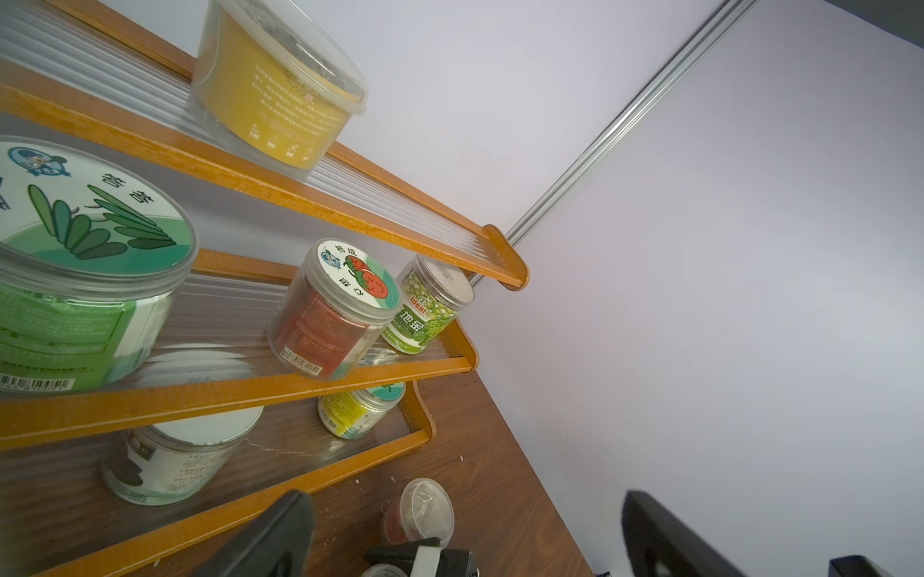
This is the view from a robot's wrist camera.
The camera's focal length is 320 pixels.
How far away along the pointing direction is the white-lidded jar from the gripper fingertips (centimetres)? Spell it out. Ten centimetres.
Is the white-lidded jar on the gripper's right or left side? Left.
